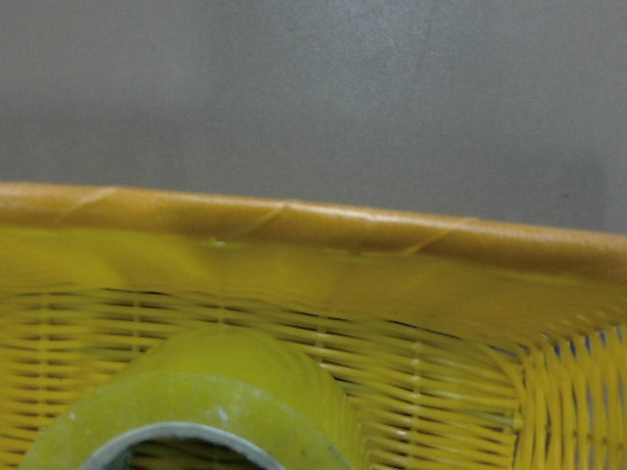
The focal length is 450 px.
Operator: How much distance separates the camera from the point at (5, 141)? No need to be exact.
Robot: 184 mm
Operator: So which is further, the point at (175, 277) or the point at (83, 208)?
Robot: the point at (175, 277)
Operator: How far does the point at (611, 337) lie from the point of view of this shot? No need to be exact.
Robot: 137 mm
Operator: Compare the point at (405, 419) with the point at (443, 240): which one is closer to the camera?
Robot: the point at (443, 240)
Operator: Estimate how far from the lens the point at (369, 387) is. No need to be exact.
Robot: 171 mm
